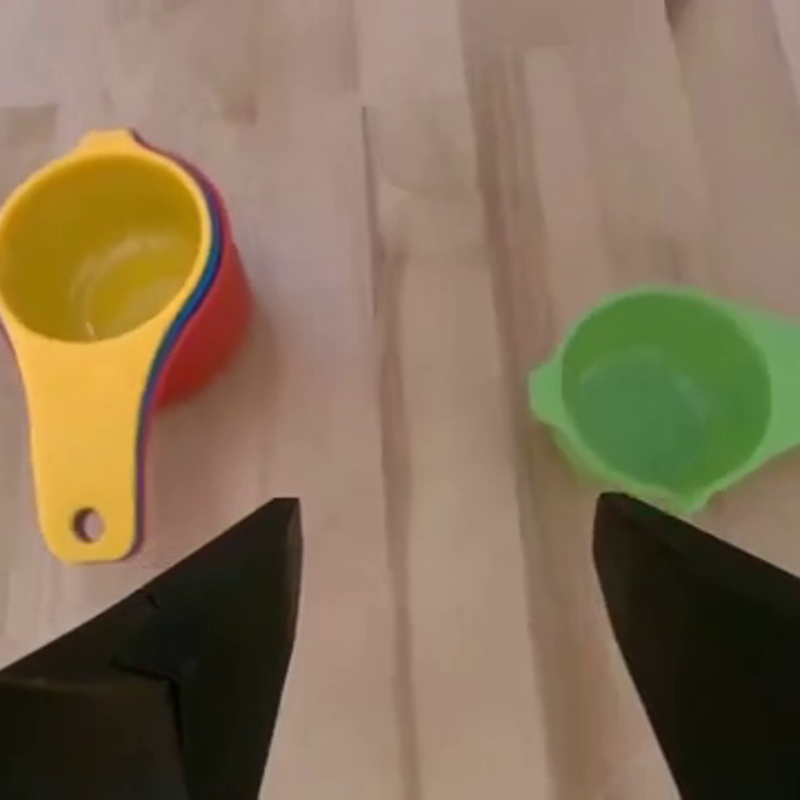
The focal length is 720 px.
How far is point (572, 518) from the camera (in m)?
0.257
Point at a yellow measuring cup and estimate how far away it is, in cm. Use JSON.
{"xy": [92, 252], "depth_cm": 27.0}
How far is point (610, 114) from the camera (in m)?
0.310
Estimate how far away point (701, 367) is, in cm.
25.4
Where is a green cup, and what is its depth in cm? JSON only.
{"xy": [687, 385], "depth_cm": 26.3}
